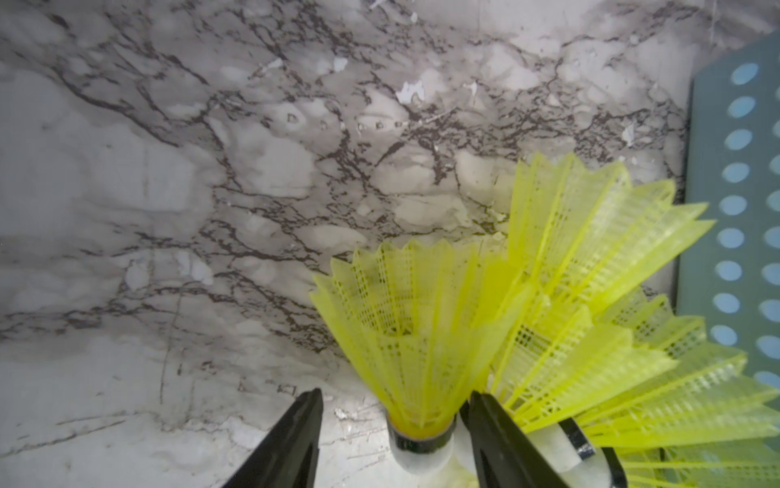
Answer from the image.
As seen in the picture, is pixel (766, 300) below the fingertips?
no
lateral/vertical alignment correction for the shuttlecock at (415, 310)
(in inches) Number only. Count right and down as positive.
[+0.4, -0.5]
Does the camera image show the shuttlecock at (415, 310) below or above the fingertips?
above
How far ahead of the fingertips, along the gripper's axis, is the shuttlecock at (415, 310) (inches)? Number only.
1.3
